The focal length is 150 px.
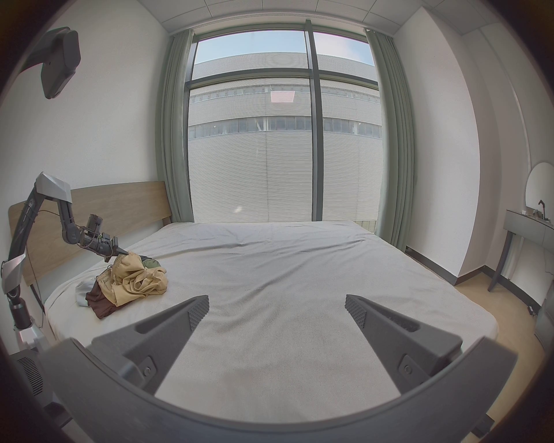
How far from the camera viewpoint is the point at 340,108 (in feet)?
4.143

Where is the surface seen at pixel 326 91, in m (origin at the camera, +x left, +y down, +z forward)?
(-0.519, -1.366, 1.231)

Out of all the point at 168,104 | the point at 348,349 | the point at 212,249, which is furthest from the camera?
the point at 168,104

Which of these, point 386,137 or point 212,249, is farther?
point 386,137

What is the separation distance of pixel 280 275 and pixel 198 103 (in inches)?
76.49

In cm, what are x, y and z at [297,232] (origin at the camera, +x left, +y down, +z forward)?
(-16.4, 8.3, 116.6)

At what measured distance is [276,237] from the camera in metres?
1.070

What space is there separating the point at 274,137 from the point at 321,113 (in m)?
0.532

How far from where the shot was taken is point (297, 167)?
1506mm

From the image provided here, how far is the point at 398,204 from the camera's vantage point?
1.305m

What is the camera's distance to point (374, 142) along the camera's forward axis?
4.326 ft

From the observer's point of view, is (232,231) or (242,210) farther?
(242,210)

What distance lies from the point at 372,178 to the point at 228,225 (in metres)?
1.562

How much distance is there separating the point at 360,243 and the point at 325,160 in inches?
35.30

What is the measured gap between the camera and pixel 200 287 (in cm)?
52.7

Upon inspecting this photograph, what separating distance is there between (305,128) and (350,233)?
3.754 feet

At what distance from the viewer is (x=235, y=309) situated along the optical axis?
0.435 metres

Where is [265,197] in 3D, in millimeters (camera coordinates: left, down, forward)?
(126, -249, 1571)

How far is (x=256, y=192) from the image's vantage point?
1.558 m

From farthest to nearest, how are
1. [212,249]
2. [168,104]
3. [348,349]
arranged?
[168,104] → [212,249] → [348,349]

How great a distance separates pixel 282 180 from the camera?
5.036 feet

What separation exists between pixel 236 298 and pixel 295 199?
49.36 inches

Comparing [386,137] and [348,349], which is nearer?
[348,349]
